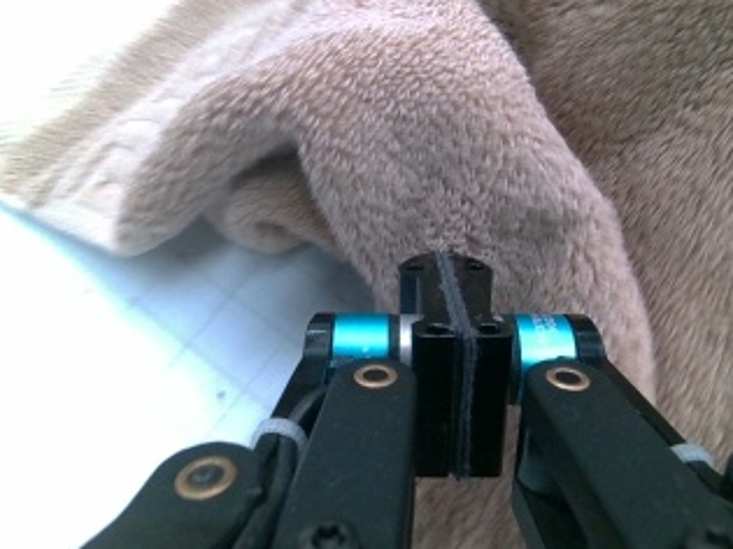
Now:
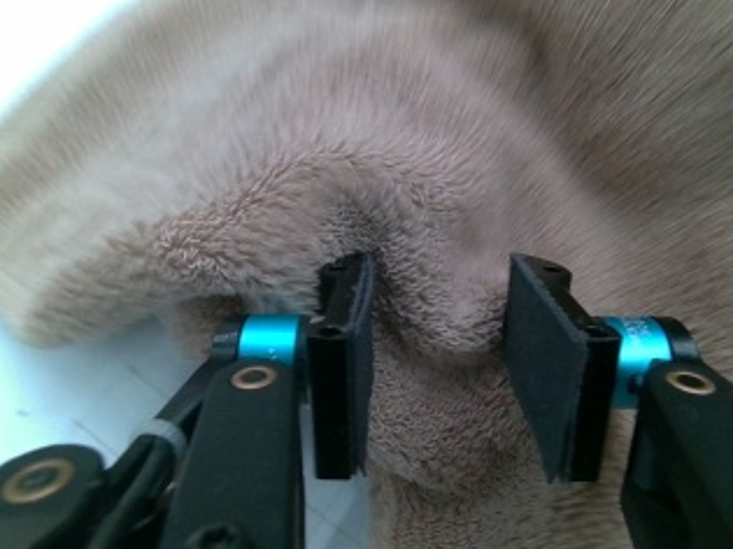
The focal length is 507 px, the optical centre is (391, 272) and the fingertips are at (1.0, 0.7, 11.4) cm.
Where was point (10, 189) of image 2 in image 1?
[68, 134]
